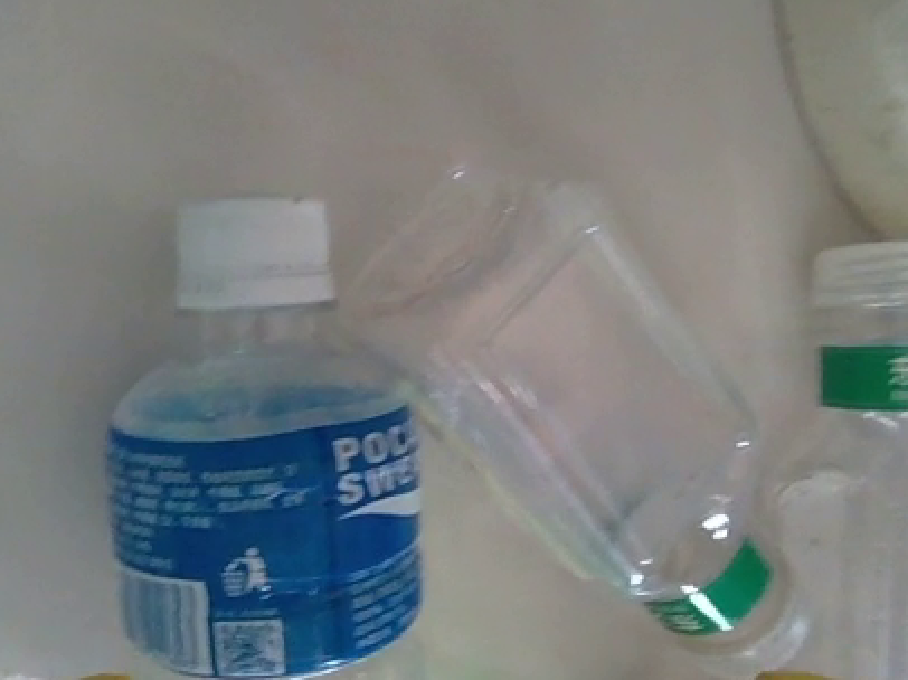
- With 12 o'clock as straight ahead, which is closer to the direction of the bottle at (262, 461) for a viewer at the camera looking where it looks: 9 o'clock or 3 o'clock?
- 9 o'clock
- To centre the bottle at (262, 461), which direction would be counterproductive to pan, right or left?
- right
